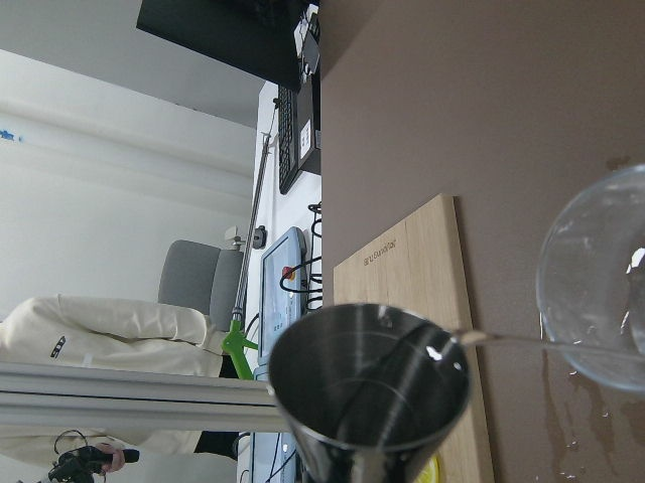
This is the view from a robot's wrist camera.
[request] Out of the spot at pixel [630, 74] and the spot at pixel [585, 265], which is closer in?
A) the spot at pixel [630, 74]
B) the spot at pixel [585, 265]
[reply] B) the spot at pixel [585, 265]
[request] Out of the spot at pixel [546, 180] and the spot at pixel [3, 365], which is closer in?
A) the spot at pixel [546, 180]
B) the spot at pixel [3, 365]
[reply] A) the spot at pixel [546, 180]
[request] Out of the spot at pixel [211, 293] and the spot at pixel [430, 143], which is closer in?
A) the spot at pixel [430, 143]
B) the spot at pixel [211, 293]
[reply] A) the spot at pixel [430, 143]
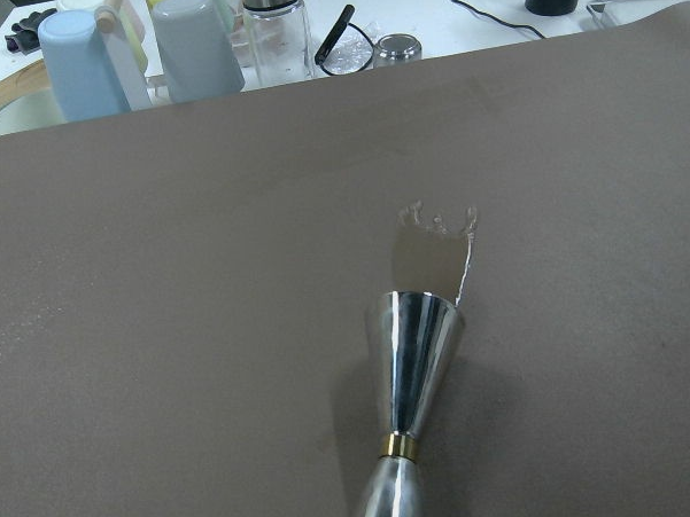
[request] Out of the steel jigger seen at [410, 388] and the spot at pixel [671, 98], which is closer in?
A) the steel jigger seen at [410, 388]
B) the spot at pixel [671, 98]
[reply] A) the steel jigger seen at [410, 388]
[request] Out of the spot at pixel [411, 416] and the spot at pixel [475, 334], which is closer in?
A) the spot at pixel [475, 334]
B) the spot at pixel [411, 416]
[reply] B) the spot at pixel [411, 416]
[request] Out of the spot at pixel [289, 72] and the spot at pixel [1, 169], which is closer in?
A) the spot at pixel [289, 72]
B) the spot at pixel [1, 169]
[reply] B) the spot at pixel [1, 169]
